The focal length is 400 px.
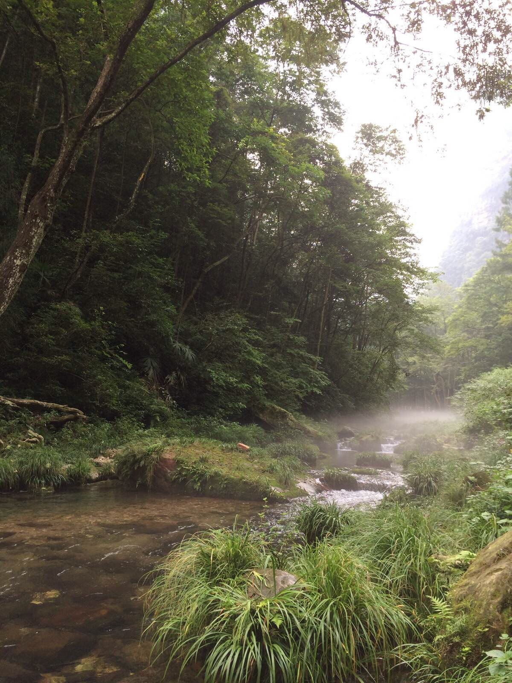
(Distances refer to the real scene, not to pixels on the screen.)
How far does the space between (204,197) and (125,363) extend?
8148 mm

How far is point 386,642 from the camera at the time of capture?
2.78 m

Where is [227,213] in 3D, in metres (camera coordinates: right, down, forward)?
(-1.18, -5.32, 16.44)

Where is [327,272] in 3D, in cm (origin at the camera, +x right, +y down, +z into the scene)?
(433, -417, 2384)

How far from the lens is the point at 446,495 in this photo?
6.47 meters

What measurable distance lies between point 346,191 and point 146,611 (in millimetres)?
22237

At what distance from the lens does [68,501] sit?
6.78 m

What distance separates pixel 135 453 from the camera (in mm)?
8453

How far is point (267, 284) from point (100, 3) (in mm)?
13675

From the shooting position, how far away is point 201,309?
17.9m

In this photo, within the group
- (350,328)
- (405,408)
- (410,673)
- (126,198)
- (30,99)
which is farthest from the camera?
(405,408)

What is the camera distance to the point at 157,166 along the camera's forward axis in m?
16.3

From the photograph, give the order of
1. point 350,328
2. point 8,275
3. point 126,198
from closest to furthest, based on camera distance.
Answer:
point 8,275 → point 126,198 → point 350,328

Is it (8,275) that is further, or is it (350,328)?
(350,328)

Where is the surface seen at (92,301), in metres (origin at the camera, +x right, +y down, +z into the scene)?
(-4.92, -1.21, 11.94)

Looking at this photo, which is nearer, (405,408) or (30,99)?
(30,99)

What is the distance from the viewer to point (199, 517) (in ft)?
21.4

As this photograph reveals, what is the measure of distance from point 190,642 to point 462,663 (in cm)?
185

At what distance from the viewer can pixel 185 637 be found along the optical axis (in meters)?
2.87

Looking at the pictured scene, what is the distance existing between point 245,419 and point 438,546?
13.8m

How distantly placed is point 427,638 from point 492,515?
1409 millimetres

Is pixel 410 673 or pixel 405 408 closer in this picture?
pixel 410 673

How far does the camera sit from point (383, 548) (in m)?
3.77
